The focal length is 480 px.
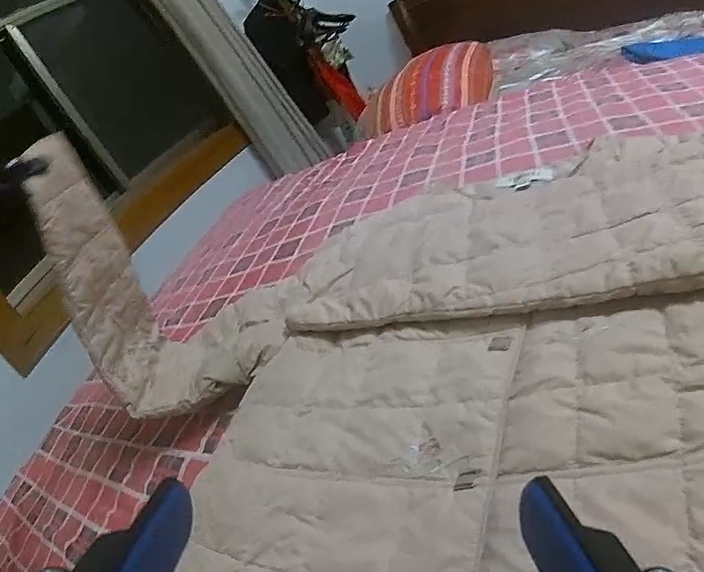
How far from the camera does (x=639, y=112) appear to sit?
1.694 ft

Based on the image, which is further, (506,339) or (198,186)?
(198,186)

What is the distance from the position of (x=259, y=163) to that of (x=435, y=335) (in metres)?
2.06

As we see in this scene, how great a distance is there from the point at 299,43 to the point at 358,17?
2.378ft

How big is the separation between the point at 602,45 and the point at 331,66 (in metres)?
1.37

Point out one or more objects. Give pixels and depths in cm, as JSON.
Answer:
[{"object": "beige quilted coat", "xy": [550, 396], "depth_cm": 24.2}]

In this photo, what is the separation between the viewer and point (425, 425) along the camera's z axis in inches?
10.73

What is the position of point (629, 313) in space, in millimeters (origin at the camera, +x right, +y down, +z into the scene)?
(167, 11, 255)

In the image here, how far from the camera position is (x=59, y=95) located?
1.57 meters

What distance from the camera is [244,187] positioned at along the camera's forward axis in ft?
7.03

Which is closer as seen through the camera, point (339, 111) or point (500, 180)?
point (500, 180)

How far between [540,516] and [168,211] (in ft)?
6.34

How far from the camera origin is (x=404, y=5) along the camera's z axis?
2552 millimetres

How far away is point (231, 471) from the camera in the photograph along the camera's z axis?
1.052 ft

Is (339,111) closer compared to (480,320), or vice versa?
(480,320)

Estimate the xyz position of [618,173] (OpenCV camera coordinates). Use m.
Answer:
(0.230, -0.107, 0.368)

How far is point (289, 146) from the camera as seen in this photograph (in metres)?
2.21

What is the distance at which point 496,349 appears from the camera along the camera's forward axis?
0.29 metres
